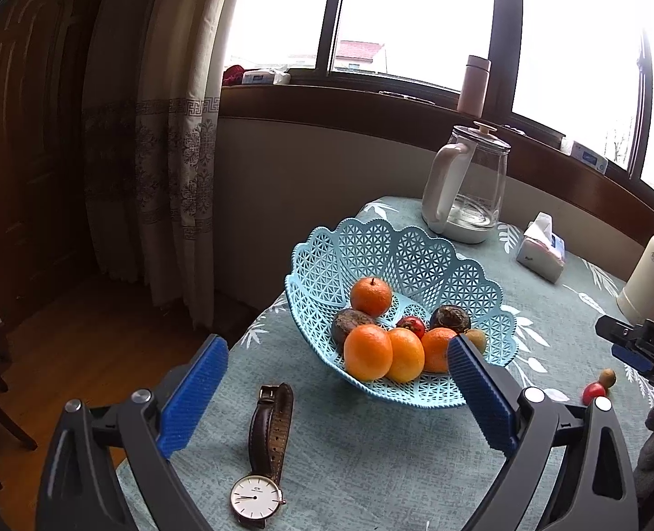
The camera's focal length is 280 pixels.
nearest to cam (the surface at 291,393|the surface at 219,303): the surface at 291,393
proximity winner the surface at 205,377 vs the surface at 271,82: the surface at 205,377
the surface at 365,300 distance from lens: 247 millimetres
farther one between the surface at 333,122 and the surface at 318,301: the surface at 333,122
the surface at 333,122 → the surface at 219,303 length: 894 millimetres
